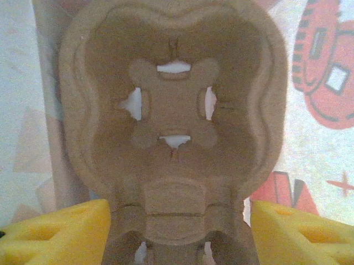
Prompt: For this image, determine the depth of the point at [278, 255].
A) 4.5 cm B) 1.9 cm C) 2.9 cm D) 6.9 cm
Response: D

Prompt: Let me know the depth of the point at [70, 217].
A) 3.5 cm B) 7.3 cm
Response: B

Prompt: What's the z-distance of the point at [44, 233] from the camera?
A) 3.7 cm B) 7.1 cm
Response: B

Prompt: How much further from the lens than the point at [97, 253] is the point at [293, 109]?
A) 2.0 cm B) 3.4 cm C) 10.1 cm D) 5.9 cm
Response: D

